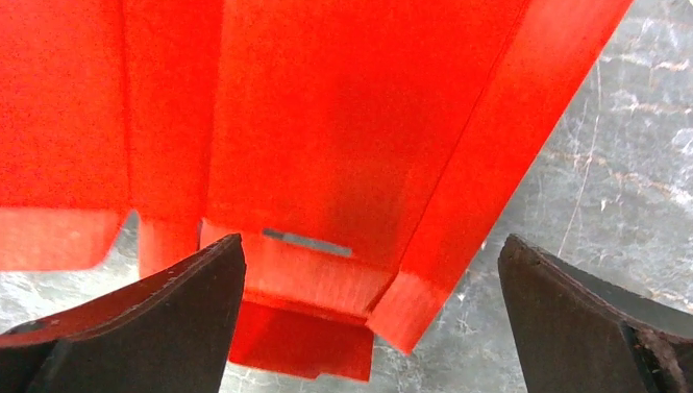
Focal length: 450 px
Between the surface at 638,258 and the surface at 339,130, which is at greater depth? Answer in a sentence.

Looking at the surface at 638,258 and the surface at 339,130, the one further back is the surface at 638,258.

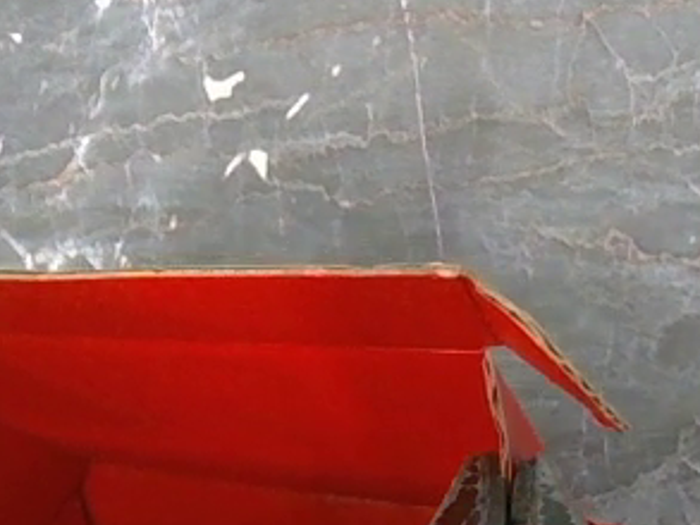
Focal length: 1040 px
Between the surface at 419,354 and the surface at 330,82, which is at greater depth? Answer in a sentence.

Looking at the surface at 419,354 and the surface at 330,82, the one further back is the surface at 330,82.

